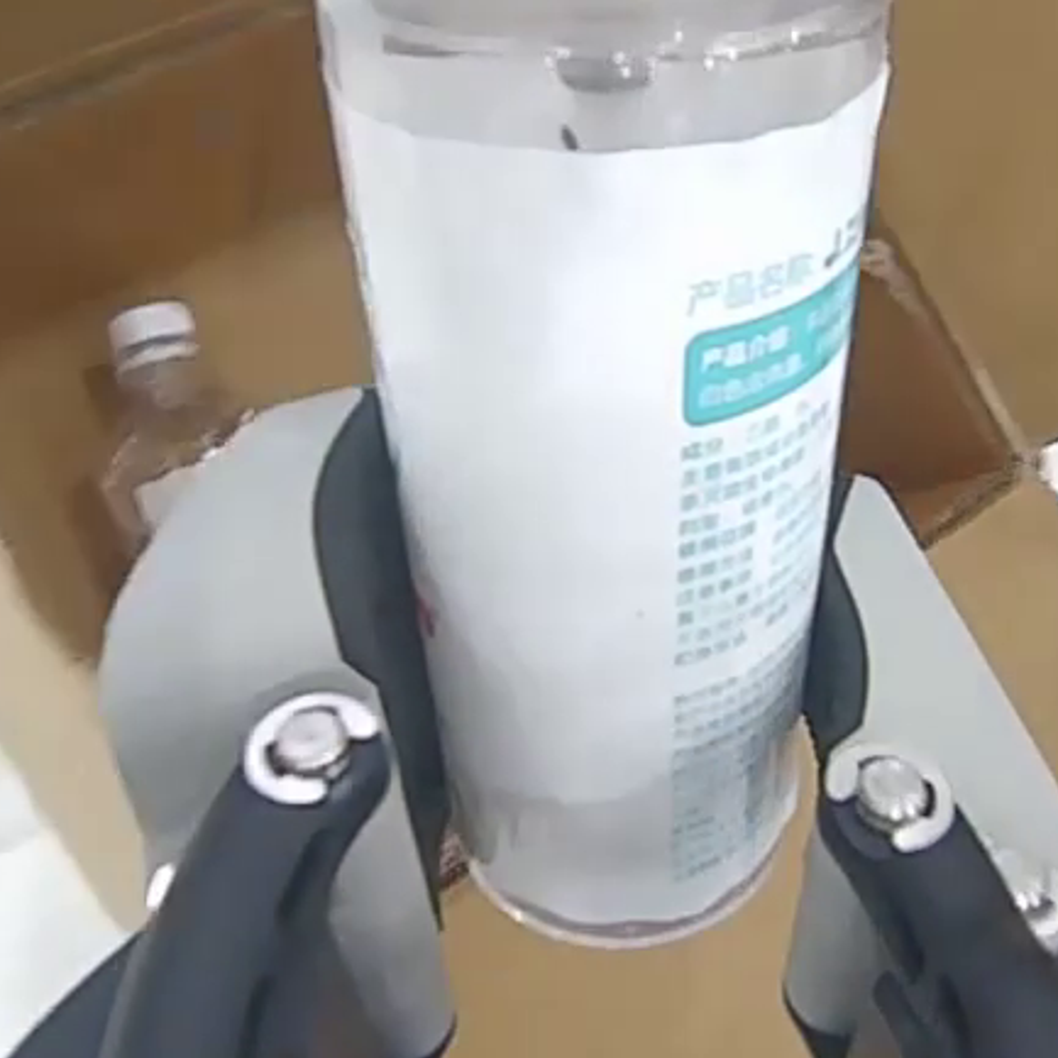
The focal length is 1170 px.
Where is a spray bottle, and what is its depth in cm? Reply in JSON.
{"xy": [604, 74], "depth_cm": 7.2}
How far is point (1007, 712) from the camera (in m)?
0.105
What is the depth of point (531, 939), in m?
0.300
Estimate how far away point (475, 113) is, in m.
0.073
